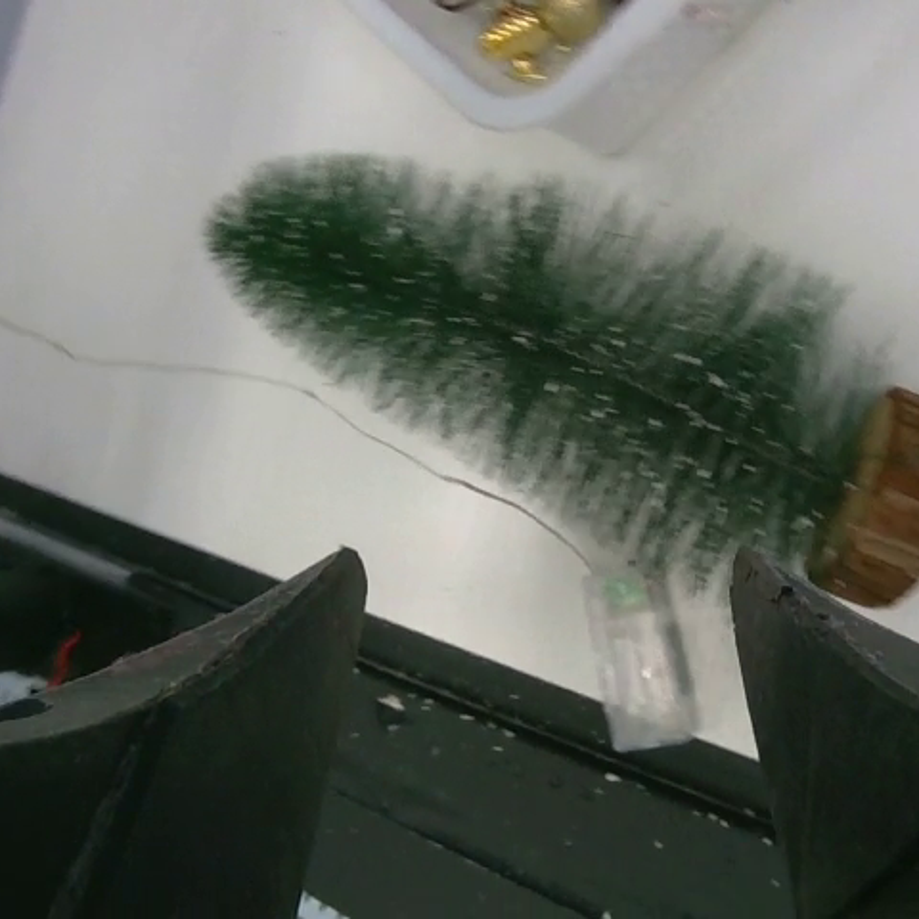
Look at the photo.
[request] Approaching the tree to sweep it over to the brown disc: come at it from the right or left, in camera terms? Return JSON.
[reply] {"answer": "left"}
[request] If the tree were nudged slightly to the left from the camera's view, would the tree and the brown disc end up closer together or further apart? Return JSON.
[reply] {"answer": "further apart"}
